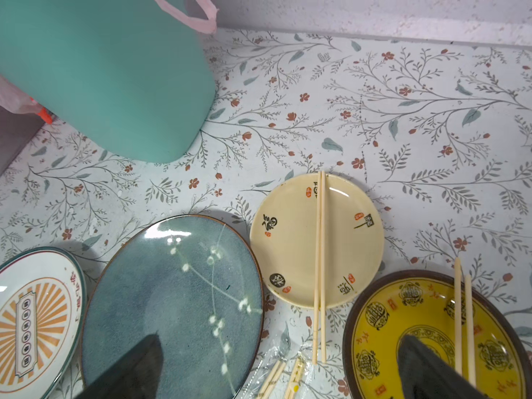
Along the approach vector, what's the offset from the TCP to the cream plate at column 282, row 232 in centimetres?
19.9cm

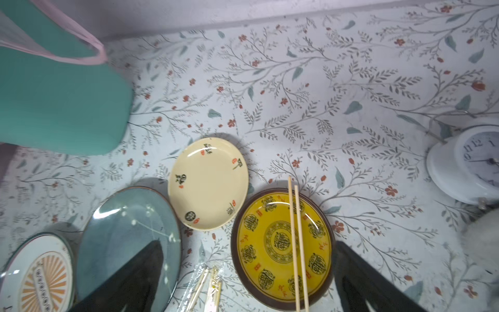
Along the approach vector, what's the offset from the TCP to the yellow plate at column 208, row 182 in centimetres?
20.3cm

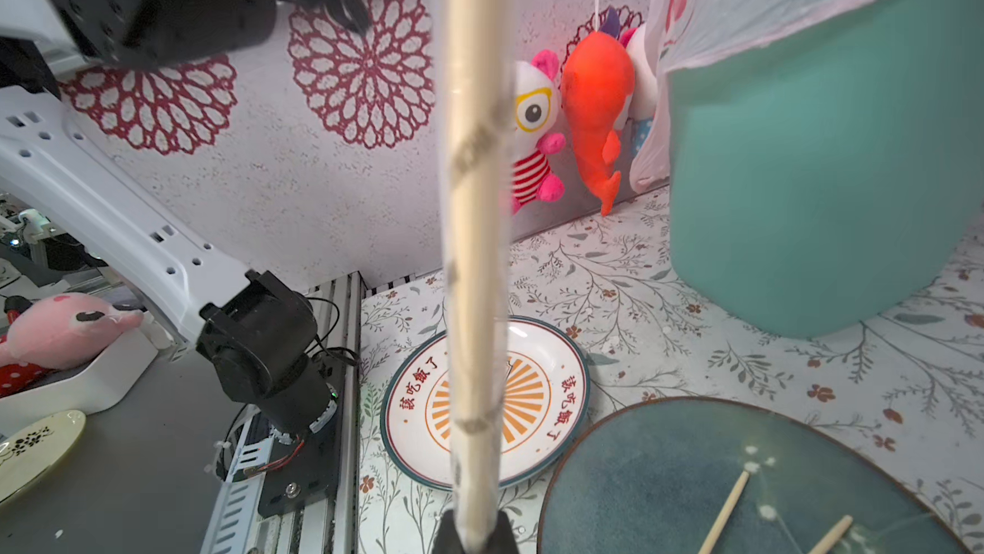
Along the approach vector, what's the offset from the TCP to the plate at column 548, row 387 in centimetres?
23.2cm

